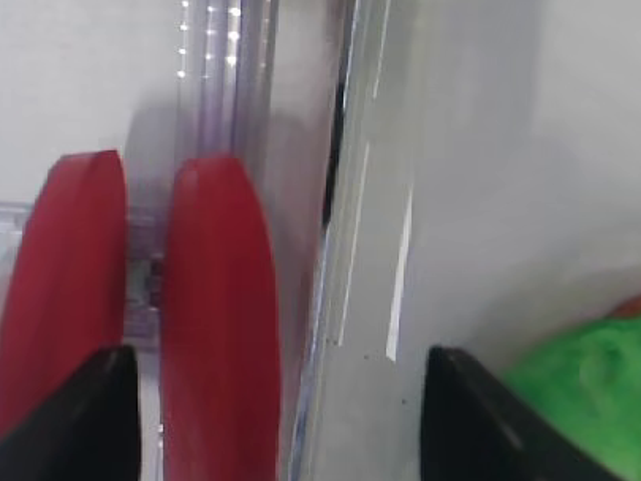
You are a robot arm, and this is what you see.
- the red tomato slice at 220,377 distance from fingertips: 1.0 cm
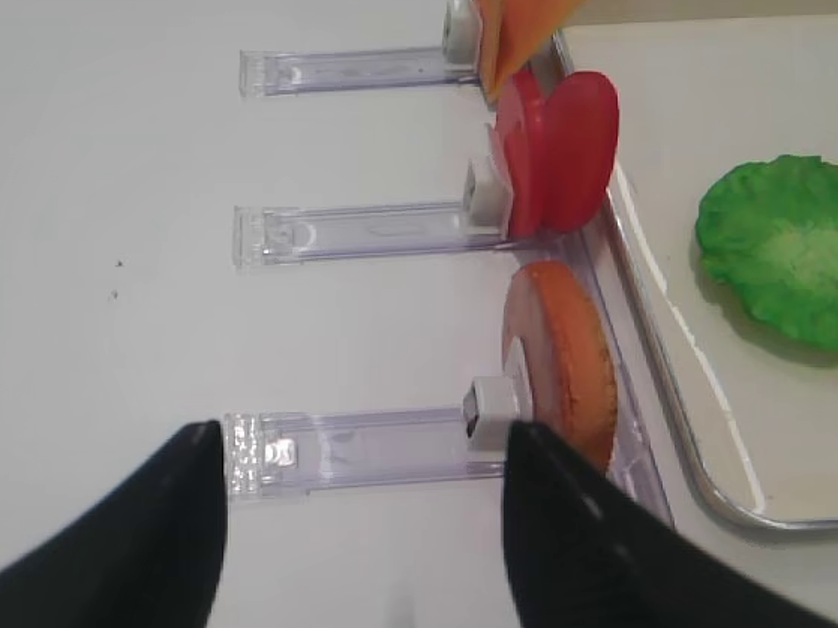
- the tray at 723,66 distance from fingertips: 44.6 cm
